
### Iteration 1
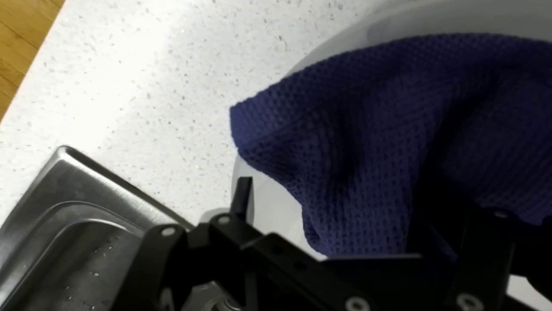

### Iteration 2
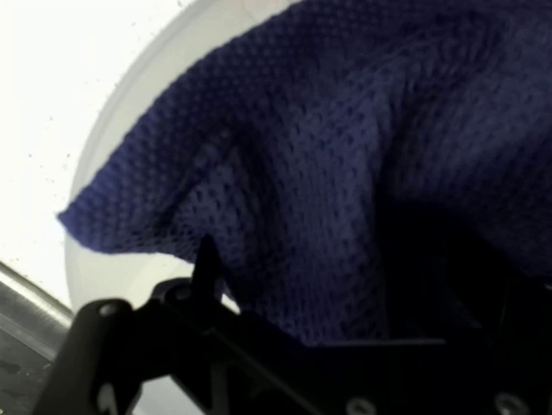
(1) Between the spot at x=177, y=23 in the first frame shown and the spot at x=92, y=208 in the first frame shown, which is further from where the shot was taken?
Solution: The spot at x=92, y=208 in the first frame shown.
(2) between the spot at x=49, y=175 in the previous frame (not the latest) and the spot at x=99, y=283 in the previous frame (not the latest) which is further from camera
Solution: The spot at x=99, y=283 in the previous frame (not the latest).
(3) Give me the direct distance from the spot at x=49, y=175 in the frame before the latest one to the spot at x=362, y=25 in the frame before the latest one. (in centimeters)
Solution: Around 25.3 centimetres.
